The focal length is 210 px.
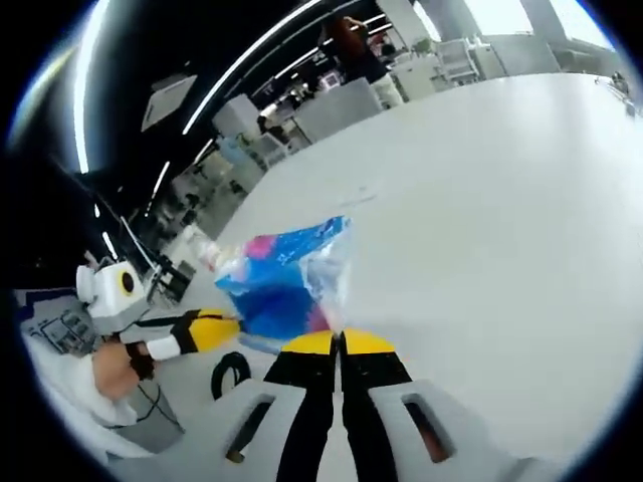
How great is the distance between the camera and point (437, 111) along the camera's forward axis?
0.520 metres

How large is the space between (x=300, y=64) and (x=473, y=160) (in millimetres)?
3477

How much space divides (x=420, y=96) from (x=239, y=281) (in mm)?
3120

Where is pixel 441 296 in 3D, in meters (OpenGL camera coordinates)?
(0.116, -0.067, -0.202)

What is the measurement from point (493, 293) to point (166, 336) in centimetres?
31.8

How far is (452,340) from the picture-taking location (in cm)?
16.3

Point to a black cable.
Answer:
[229,374]

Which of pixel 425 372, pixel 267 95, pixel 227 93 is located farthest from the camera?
pixel 227 93

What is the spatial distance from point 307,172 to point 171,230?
5.199 meters

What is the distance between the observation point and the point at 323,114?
3.532ft

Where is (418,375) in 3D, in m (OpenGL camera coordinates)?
(0.080, -0.134, -0.158)

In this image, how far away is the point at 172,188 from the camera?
4067 mm

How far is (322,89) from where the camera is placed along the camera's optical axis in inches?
102.35

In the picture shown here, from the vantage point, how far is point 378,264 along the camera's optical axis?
0.284 metres

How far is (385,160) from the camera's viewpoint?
0.473 metres

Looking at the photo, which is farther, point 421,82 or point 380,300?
point 421,82

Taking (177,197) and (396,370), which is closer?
(396,370)

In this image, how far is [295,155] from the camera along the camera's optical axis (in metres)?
1.050
